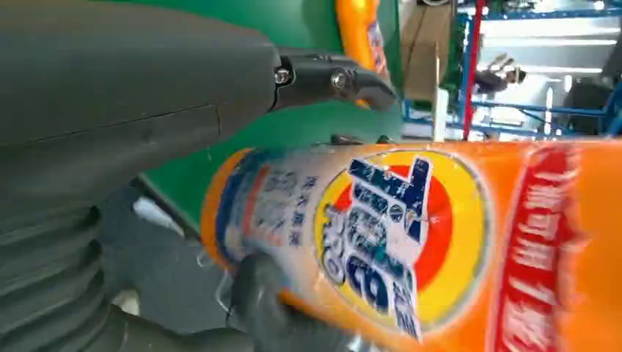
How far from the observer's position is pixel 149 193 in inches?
12.93

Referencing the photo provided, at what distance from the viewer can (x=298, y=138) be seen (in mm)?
550

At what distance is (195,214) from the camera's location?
1.240 feet

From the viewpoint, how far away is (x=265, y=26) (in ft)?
1.368

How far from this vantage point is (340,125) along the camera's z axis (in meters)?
0.697

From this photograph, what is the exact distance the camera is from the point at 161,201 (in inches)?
13.34

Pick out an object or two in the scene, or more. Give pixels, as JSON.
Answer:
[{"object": "bottle", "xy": [411, 241]}]
